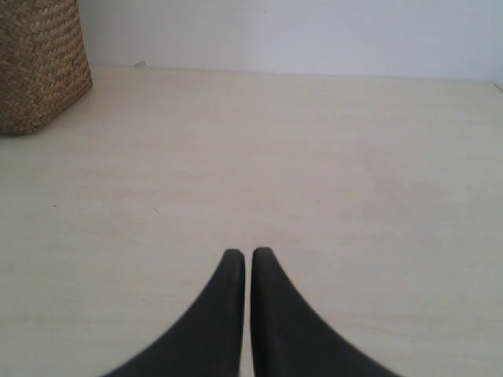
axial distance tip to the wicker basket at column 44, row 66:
37.1cm
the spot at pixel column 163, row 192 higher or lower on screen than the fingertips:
higher
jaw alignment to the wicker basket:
left by 23.4cm / up by 2.8cm
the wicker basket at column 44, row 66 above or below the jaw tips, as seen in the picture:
above
